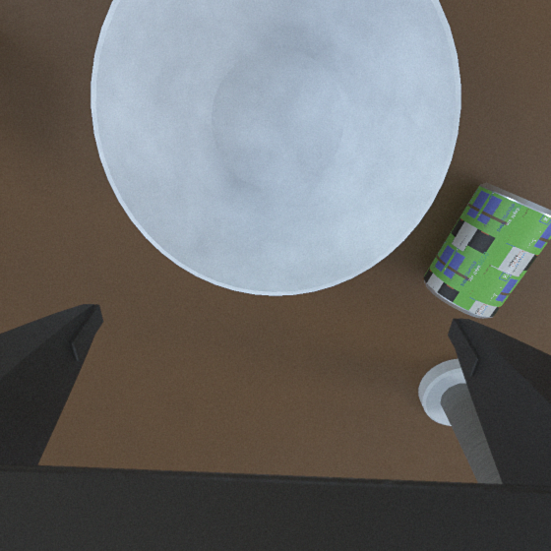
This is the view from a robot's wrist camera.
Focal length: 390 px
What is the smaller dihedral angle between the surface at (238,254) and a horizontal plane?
63 deg.
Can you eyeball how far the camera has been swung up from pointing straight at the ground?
24 deg.
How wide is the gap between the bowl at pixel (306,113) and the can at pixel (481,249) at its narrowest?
3.5 inches.
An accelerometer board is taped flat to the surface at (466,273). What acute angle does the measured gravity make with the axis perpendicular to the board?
39 deg.
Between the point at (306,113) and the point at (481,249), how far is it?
7.8 inches.
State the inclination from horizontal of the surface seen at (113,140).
72 deg.
